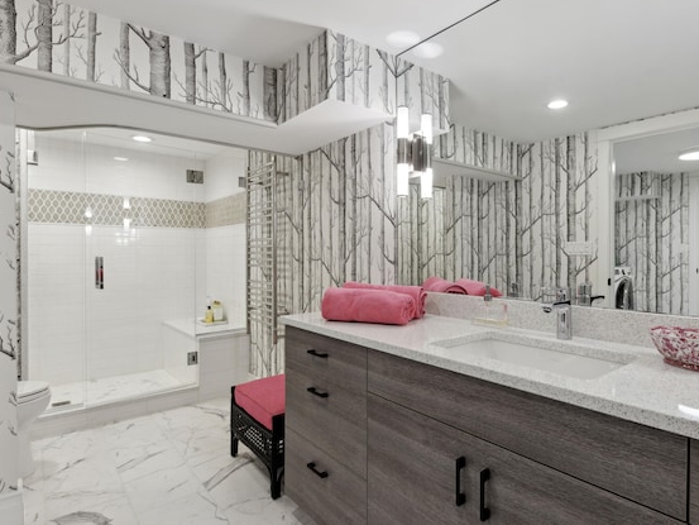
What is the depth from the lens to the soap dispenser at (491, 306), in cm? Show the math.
Edge pixels: (491, 286), (491, 325)
Physical size across the line of sight: about 16.8 cm
Size in pixels = 325 - 286 = 39 px
Focal length: about 400 px
Distance = focal length * physical size / size in pixels = 400 * 16.8 / 39 = 172.3 cm
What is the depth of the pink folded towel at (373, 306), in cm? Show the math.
Edge pixels: (321, 303), (415, 309)
Physical size across the line of sight: about 39.9 cm
Size in pixels = sqrt((415 - 321)^2 + (309 - 303)^2) = 94 px
Distance = focal length * physical size / size in pixels = 400 * 39.9 / 94 = 169.8 cm
